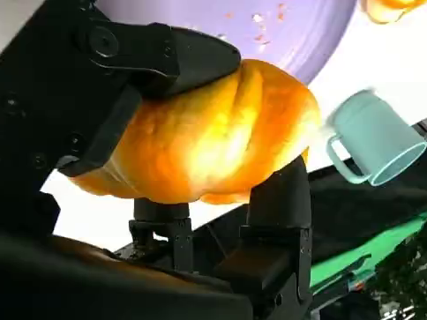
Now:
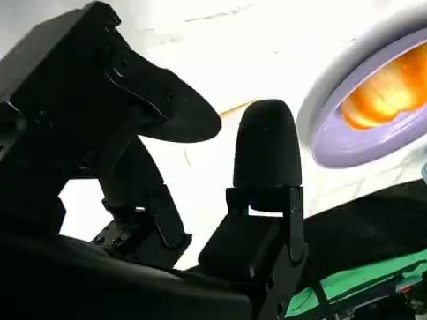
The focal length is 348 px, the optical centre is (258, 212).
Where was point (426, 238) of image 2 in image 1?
[364, 231]
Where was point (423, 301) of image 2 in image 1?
[385, 291]
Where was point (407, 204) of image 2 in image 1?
[339, 195]
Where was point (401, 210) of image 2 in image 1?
[334, 203]
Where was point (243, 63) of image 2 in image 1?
out of view
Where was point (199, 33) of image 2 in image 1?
out of view
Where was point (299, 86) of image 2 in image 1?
out of view
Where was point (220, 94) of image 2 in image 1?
out of view
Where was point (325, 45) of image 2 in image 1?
out of view
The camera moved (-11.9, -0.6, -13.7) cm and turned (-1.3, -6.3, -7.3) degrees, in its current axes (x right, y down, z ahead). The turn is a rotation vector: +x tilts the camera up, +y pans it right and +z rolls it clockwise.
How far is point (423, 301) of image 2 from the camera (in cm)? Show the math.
Match in image 1: (385, 291)
Lens distortion: small
Without the rotation = (385, 291) rotated by (1.3, 6.3, 7.3) degrees = (418, 305)
Shift in x = 418 - 423 = -5 px, too small to triangulate
Depth by eye ~ 392.3 cm
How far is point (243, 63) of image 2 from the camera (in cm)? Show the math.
Match in image 1: out of view, so can't triangulate
Depth by eye ~ 25.1 cm
